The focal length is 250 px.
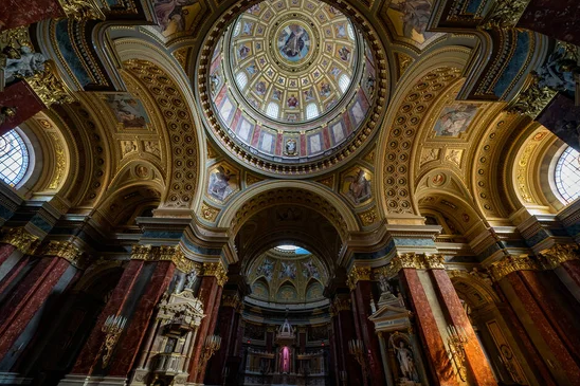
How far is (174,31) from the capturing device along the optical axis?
10.4 meters

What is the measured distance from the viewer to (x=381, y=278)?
38.6 ft

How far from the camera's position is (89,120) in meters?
12.7

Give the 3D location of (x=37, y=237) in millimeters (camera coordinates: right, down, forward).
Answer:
(-10815, 1899, 10903)

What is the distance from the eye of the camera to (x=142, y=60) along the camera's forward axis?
33.9 ft

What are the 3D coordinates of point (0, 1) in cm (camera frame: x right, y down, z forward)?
(-460, -305, 404)

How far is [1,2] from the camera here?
13.3 feet

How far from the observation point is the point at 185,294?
428 inches

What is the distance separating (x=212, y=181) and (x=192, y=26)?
767cm

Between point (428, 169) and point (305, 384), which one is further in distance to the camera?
point (305, 384)

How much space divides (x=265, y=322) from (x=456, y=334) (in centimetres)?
2086

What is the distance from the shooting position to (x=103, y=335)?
919 centimetres

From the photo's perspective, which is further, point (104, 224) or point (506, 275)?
point (104, 224)

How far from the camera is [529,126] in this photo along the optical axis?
1202 centimetres

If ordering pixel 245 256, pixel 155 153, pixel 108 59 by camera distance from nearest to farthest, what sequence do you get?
pixel 108 59 → pixel 155 153 → pixel 245 256

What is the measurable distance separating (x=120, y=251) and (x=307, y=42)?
66.6 feet

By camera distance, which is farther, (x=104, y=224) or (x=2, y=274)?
(x=104, y=224)

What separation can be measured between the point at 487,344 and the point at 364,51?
1742cm

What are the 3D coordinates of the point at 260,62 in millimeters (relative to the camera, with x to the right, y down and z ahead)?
(-2378, -10727, 20712)

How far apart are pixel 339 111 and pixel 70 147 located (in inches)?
634

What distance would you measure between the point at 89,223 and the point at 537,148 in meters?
22.3

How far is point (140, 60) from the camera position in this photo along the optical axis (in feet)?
34.1

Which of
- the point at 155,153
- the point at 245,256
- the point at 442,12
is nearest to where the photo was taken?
the point at 442,12
